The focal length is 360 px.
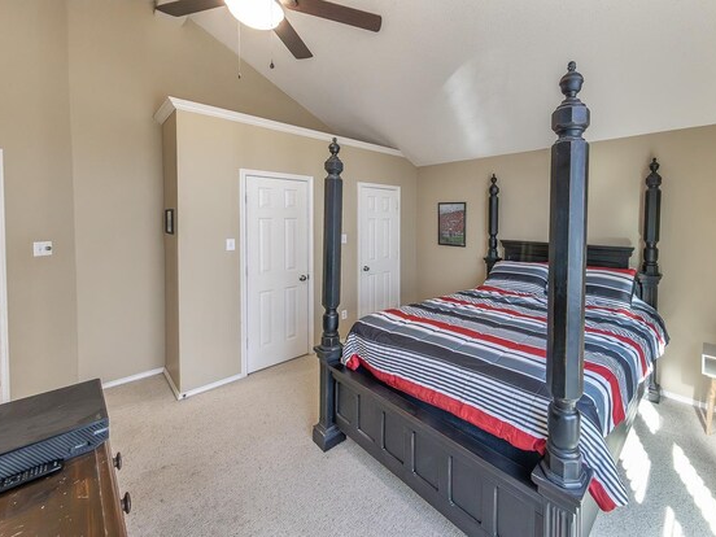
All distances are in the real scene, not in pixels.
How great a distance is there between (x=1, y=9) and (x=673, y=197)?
5.21 m

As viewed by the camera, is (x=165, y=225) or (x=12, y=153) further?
(x=165, y=225)

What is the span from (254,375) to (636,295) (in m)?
3.48

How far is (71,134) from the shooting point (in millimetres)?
3167

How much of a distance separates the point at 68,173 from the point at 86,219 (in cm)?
39

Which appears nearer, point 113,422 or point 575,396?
point 575,396

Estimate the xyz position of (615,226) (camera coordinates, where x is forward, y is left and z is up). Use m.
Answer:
(3.15, -2.33, 0.38)

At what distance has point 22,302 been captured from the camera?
9.63 ft

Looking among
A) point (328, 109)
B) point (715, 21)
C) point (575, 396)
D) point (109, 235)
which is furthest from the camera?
point (328, 109)

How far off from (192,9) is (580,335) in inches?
110

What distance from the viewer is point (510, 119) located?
338 cm

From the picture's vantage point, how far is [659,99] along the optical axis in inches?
101

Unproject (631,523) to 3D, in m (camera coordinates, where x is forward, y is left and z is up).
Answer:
(1.71, -1.34, -1.25)

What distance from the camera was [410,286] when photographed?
509 centimetres

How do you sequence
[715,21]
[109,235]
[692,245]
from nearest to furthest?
1. [715,21]
2. [692,245]
3. [109,235]

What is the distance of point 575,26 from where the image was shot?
88.7 inches

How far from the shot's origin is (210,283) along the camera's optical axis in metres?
3.30

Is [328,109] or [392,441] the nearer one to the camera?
[392,441]

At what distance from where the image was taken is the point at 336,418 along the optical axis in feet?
8.01

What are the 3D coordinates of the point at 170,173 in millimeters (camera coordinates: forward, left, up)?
(3289, 1621, 832)

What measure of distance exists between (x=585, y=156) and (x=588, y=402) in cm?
98

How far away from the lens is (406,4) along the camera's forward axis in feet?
8.38

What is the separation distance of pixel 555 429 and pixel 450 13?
263 cm
